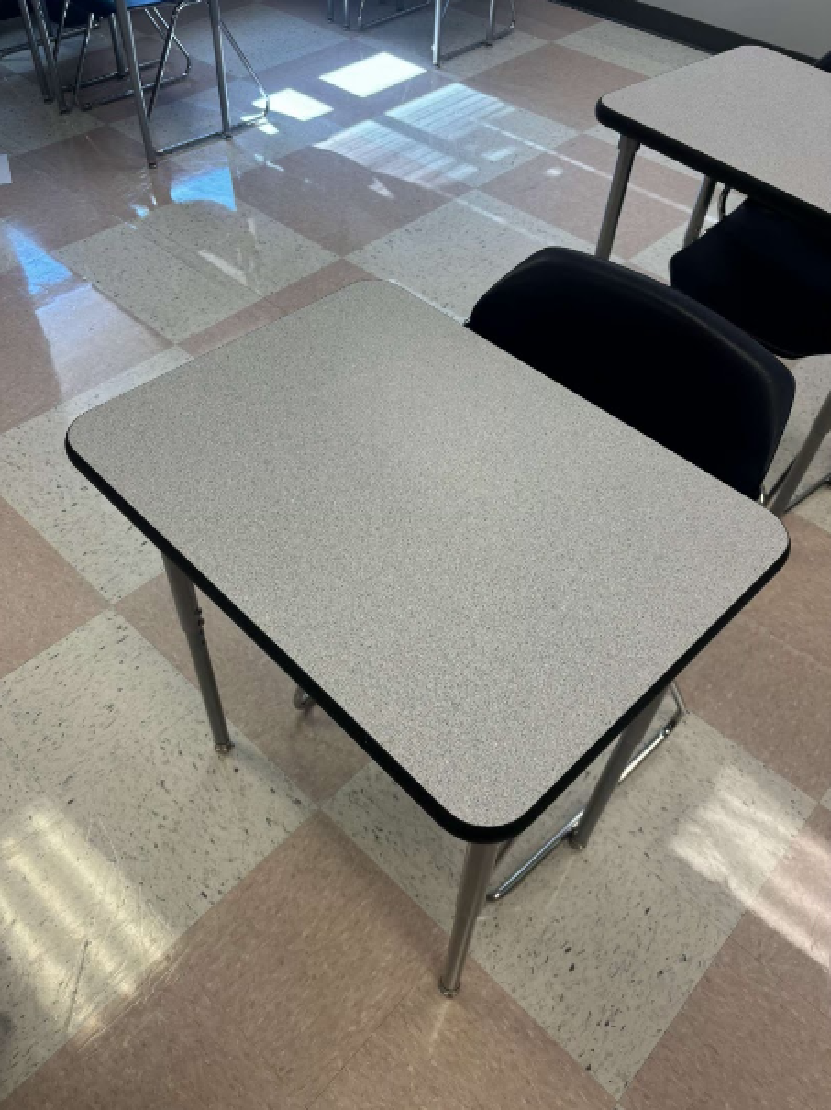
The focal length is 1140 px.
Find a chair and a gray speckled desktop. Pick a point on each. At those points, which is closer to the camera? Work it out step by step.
Chair: at (644, 391), depth ≈ 132.5 cm
Gray speckled desktop: at (432, 542), depth ≈ 111.0 cm
Compare the depths: 111.0 < 132.5
Closer to the camera: gray speckled desktop
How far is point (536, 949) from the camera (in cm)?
144.2
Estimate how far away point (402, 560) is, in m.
1.094
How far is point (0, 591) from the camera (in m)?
1.795
